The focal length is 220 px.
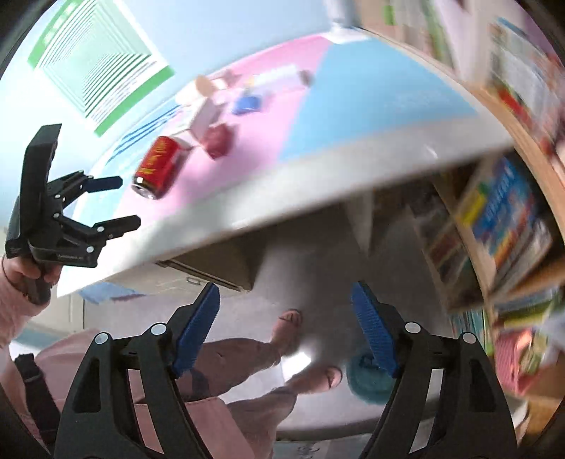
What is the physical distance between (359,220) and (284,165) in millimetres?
494

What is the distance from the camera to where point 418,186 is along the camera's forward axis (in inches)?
29.11

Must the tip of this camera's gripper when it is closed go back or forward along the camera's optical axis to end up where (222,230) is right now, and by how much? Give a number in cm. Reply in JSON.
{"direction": "forward", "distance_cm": 13.9}

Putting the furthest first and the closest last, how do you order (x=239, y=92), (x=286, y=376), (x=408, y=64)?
(x=286, y=376)
(x=239, y=92)
(x=408, y=64)

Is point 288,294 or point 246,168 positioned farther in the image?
point 288,294

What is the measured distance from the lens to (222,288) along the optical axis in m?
0.858

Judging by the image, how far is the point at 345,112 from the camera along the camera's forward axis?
0.282 m

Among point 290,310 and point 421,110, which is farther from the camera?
point 290,310

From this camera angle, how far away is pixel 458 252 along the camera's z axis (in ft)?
1.901

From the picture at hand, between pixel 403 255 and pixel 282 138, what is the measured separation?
0.812 meters

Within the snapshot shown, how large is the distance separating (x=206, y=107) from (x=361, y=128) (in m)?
0.310

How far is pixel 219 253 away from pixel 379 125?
75.3 centimetres

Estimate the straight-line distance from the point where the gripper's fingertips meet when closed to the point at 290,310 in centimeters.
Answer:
85.8

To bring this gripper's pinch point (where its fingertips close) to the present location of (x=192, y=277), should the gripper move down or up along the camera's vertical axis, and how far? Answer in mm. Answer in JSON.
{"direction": "down", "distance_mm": 124}

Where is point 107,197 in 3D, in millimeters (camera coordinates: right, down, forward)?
(-515, -95, 466)

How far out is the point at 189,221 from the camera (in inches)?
11.59

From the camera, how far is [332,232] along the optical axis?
1012 millimetres

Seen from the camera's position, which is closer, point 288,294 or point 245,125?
point 245,125

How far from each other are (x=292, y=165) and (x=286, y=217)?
70mm

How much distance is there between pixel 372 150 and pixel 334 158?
0.049 meters

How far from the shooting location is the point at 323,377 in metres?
0.727

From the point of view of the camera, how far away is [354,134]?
26.0cm

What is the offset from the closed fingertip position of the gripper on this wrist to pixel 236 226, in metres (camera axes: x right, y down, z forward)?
(-0.062, -0.041, 0.135)

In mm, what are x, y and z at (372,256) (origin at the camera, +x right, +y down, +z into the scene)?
(386, 117, 911)

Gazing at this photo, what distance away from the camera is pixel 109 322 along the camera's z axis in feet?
4.277

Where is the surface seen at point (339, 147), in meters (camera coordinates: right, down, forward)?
(0.070, -0.107, 0.259)

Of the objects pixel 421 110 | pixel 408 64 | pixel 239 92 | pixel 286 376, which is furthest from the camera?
pixel 286 376
